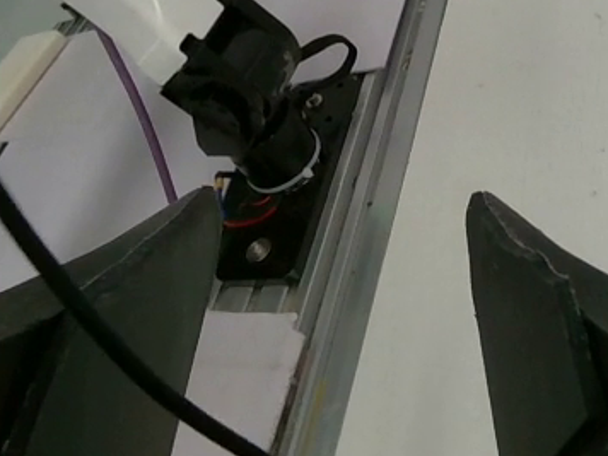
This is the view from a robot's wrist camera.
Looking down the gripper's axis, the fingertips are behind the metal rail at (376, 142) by 25.0 cm.
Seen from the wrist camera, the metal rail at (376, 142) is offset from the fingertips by 0.9 cm to the right.
